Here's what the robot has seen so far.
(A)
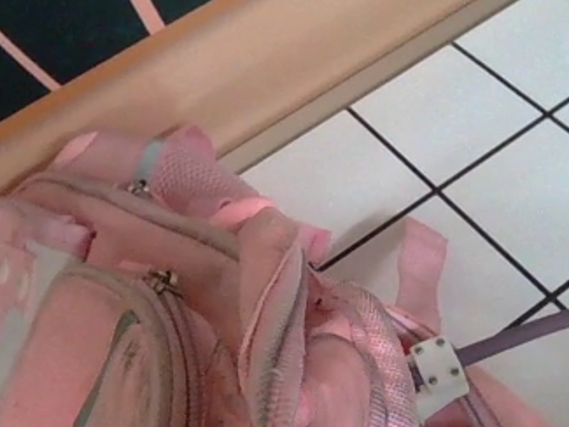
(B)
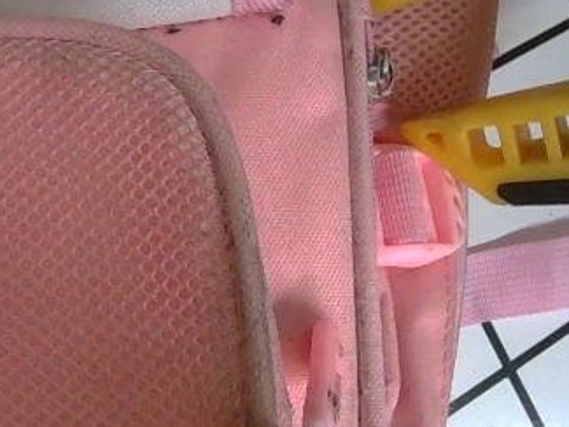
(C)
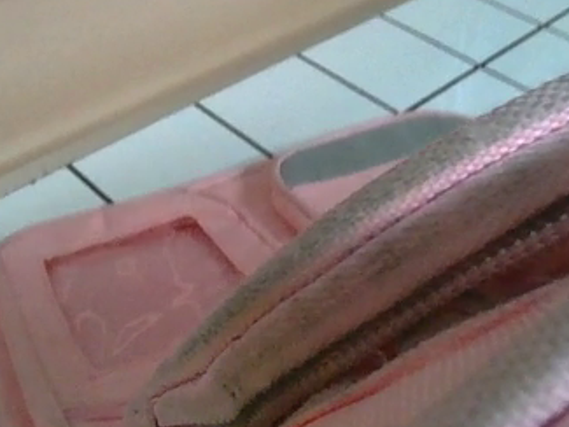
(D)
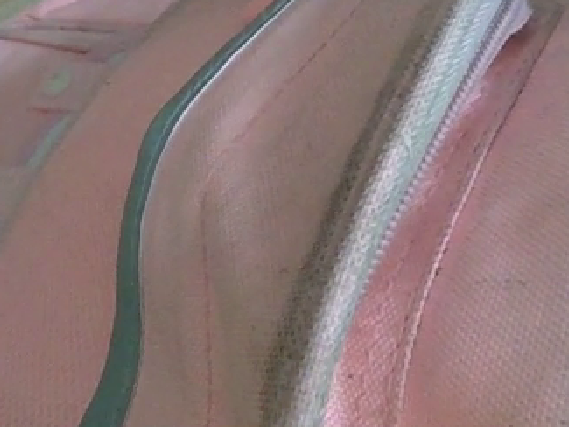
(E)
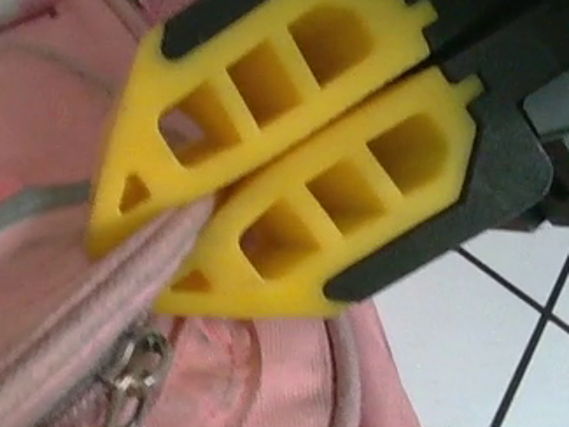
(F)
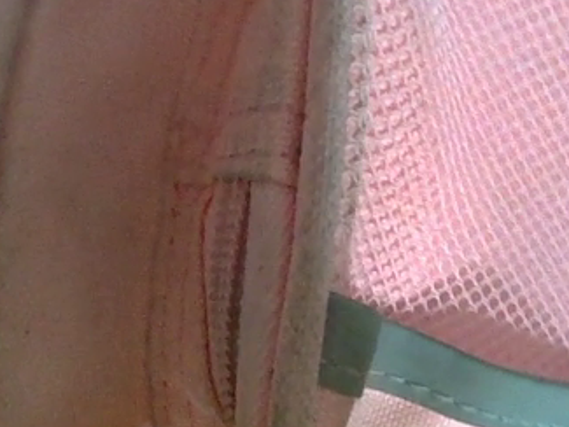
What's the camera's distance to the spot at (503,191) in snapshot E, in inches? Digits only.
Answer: 4.3
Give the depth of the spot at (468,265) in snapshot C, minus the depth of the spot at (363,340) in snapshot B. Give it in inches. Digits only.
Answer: -2.2
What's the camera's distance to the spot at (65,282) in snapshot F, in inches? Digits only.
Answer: 3.8
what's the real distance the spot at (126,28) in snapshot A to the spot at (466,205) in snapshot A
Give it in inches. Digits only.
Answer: 9.5
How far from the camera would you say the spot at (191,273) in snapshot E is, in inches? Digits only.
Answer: 4.4
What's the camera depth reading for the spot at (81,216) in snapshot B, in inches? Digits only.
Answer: 4.1
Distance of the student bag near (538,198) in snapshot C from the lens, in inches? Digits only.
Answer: 3.1
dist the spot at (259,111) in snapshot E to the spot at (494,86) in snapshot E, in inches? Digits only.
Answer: 1.4
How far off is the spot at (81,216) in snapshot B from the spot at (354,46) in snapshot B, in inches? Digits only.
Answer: 2.9
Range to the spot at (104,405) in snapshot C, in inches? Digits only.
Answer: 9.6
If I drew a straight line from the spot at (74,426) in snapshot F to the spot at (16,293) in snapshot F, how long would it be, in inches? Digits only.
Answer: 0.9
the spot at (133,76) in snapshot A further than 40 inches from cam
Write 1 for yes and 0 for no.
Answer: 0
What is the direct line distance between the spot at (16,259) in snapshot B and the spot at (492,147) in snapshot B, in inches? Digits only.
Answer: 5.2
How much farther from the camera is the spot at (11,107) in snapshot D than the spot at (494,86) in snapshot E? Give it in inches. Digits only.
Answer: 10.7
